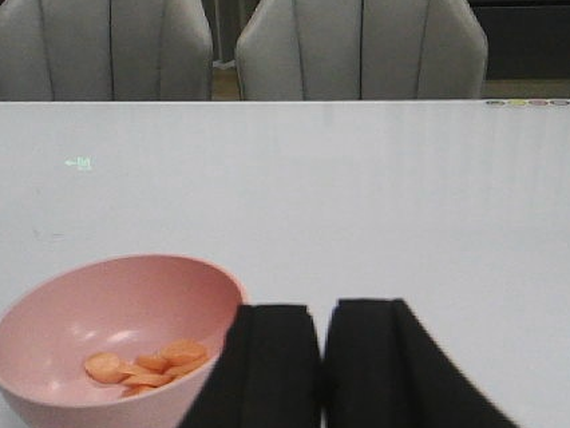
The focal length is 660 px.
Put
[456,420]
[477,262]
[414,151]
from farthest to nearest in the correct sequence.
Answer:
[414,151], [477,262], [456,420]

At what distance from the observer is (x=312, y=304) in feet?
1.526

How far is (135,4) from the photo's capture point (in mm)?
1306

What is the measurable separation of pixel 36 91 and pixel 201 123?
0.640 m

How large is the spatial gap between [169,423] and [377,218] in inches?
12.04

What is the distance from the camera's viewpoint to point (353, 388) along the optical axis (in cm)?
9.3

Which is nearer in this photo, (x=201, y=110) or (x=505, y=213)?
(x=505, y=213)

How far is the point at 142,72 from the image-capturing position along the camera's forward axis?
1.330m

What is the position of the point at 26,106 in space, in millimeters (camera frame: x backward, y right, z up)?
(-926, -360, 150)

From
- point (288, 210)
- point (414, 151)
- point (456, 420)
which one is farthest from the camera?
point (414, 151)

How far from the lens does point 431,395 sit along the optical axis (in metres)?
0.084

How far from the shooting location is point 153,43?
4.279 feet

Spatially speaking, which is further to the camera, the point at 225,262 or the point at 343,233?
the point at 343,233

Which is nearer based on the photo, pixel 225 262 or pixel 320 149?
pixel 225 262

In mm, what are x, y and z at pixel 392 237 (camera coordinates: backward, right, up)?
(-547, 90, -19)

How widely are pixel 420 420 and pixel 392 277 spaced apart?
0.415m

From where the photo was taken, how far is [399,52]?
4.041ft

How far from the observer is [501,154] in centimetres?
69.9

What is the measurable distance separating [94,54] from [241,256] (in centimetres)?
95.7

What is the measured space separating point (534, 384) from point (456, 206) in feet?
0.761

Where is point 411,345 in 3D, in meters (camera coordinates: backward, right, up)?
(-0.096, 0.018, -0.019)

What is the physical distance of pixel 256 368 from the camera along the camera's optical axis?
0.094 metres

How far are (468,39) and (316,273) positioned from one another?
779mm
